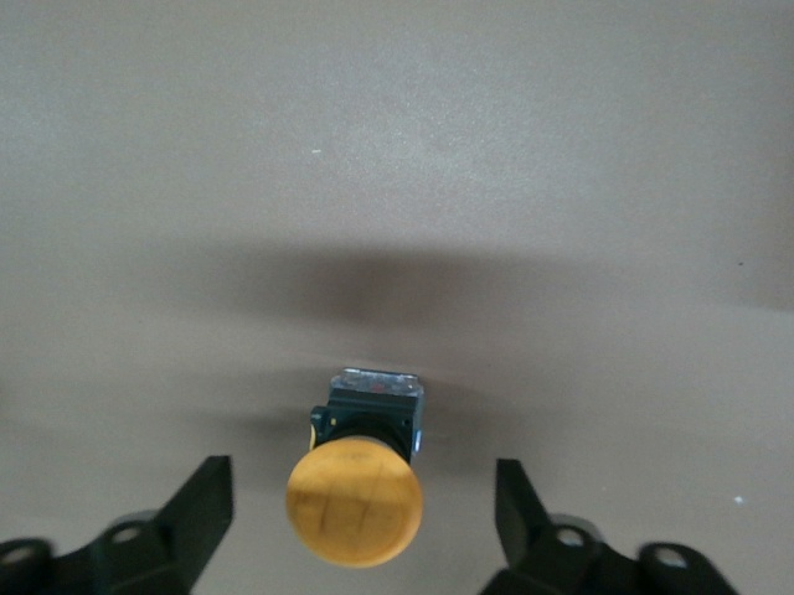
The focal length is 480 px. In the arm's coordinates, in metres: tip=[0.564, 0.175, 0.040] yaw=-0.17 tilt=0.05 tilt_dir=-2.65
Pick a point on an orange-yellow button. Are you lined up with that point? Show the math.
Orange-yellow button: at (354, 502)
Going straight down, the gripper lands at: (368, 474)
Offset right in the picture ≈ 0.000 m
Offset up in the picture ≈ 0.008 m (as if seen from straight overhead; perspective puts the point's pixel below the landing spot)
Picture right, in the arm's axes = (cos(yaw), sin(yaw)) = (cos(-0.17), sin(-0.17)) = (0.986, -0.169)
Picture up, in the arm's axes = (-sin(yaw), cos(yaw)) = (0.169, 0.986)
Move = offset right · picture right + offset up · picture up = 0.000 · (0.986, -0.169) + 0.008 · (0.169, 0.986) = (0.001, 0.008) m
Target = tip + move = (0.564, 0.175) + (0.001, 0.008) = (0.565, 0.183) m
Distance to move = √(0.001² + 0.008²) = 0.008 m
Lined up (within 0.02 m)? 0.008 < 0.02, so yes
